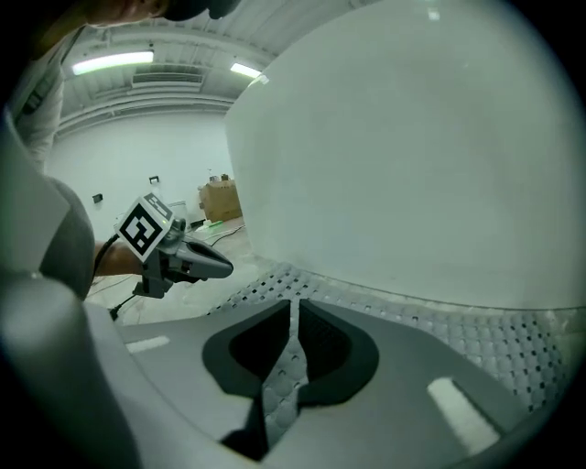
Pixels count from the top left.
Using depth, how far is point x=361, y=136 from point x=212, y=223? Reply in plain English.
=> The distance separating point x=361, y=136 and point x=212, y=223 is roughly 213.0 centimeters.
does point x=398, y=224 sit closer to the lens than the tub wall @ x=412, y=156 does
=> Nope.
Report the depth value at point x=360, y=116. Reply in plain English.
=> The distance between the lens and point x=360, y=116 is 17.2 centimeters.
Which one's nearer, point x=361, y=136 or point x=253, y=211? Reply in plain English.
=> For point x=361, y=136 versus point x=253, y=211, closer to the camera is point x=361, y=136.
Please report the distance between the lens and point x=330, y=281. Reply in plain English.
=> Measured from the camera, point x=330, y=281 is 31.3 centimeters away.
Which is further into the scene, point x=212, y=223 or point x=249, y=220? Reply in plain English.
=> Of point x=212, y=223 and point x=249, y=220, the camera is farther from point x=212, y=223.
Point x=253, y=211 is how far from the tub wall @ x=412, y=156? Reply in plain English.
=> The segment joining the tub wall @ x=412, y=156 and point x=253, y=211 has a length of 43.7 centimeters.
